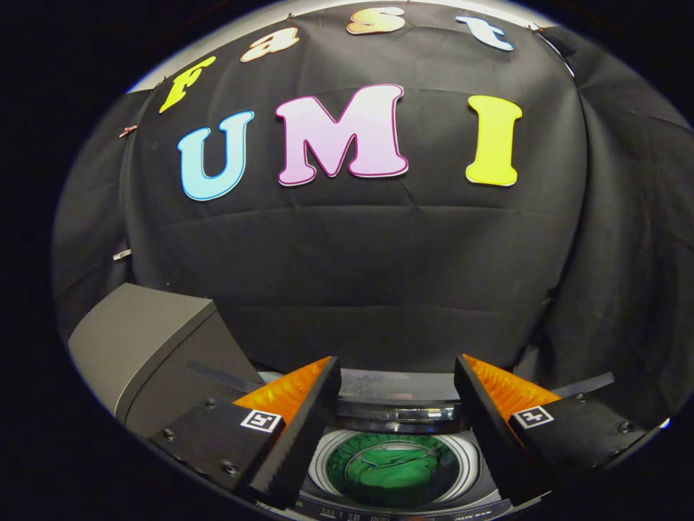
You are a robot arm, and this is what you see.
Camera distance of the point at <321, 270>?
a) 324 mm
b) 709 mm
c) 1553 mm
d) 148 mm
b
Camera distance of the point at <275, 142>?
a) 353 mm
b) 987 mm
c) 211 mm
d) 590 mm
d
Camera distance of the point at <453, 263>?
a) 353 mm
b) 1980 mm
c) 628 mm
d) 1115 mm
c
Camera distance of the point at <423, 265>?
a) 364 mm
b) 647 mm
c) 1152 mm
b
Camera distance of the point at <277, 394>?
a) 147 mm
b) 99 mm
b
Camera distance of the point at <459, 210>?
a) 925 mm
b) 573 mm
c) 355 mm
d) 220 mm
b
